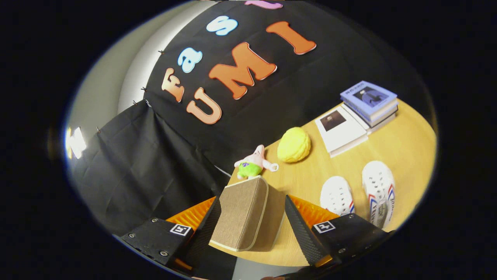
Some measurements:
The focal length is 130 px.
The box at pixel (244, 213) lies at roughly 0.29 m from the camera.
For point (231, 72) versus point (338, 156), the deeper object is point (231, 72).
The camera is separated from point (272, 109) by 0.79 m.
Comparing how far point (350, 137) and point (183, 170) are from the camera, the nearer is point (350, 137).
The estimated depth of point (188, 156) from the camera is 1.07 m.
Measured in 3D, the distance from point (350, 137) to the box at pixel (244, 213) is 0.45 m.
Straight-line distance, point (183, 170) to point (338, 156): 1.12 m.
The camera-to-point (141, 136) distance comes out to 0.86 m.
